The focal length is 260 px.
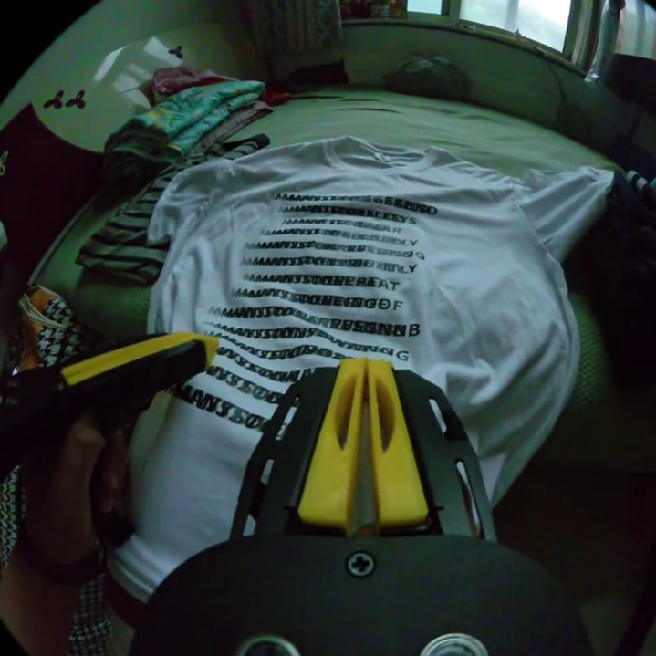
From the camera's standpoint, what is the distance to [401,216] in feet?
1.00

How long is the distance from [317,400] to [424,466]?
0.04 meters

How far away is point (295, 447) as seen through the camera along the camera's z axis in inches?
2.87

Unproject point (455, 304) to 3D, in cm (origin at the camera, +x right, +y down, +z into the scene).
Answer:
(11.5, -2.5, 21.6)

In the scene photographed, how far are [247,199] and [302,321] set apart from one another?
25.8 cm

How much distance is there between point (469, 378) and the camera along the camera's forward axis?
0.18 metres

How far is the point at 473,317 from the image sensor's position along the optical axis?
8.10 inches

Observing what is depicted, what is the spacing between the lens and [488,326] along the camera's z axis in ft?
0.65

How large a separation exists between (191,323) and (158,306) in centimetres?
7.1

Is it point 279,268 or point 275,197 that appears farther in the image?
point 275,197

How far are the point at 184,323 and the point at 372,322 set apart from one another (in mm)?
216

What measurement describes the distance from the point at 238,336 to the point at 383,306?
14.2 centimetres

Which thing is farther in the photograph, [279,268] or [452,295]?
[279,268]

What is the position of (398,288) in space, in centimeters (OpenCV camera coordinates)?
(6.6, -3.9, 23.9)

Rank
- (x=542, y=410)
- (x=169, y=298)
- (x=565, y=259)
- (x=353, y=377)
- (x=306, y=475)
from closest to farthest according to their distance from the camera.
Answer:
(x=306, y=475)
(x=353, y=377)
(x=542, y=410)
(x=565, y=259)
(x=169, y=298)

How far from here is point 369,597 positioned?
0.03 m

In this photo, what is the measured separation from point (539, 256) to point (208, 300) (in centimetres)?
39.3

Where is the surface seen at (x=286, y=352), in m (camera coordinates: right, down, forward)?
(-0.035, 0.020, 0.217)

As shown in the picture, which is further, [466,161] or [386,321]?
[466,161]

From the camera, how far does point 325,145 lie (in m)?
0.40

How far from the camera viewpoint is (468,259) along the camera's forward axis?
25.0 centimetres

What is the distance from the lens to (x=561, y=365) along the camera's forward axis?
17.2cm

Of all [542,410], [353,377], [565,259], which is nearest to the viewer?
[353,377]
